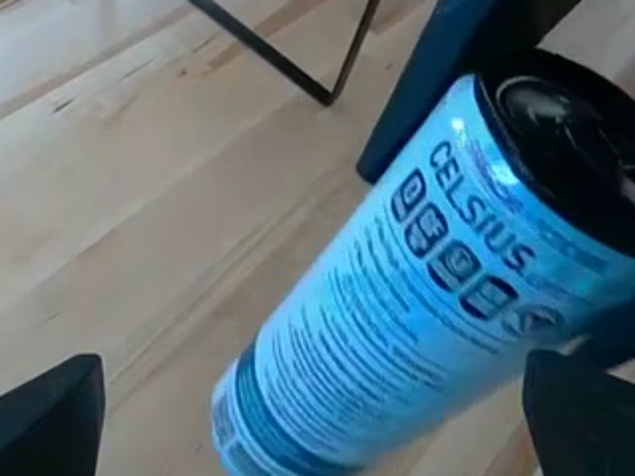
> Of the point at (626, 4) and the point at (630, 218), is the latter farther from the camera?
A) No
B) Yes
A) No
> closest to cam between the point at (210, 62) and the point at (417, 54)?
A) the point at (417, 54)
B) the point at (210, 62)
A) the point at (417, 54)
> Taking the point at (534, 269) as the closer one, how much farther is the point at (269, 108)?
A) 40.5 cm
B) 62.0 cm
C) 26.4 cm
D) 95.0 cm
C) 26.4 cm
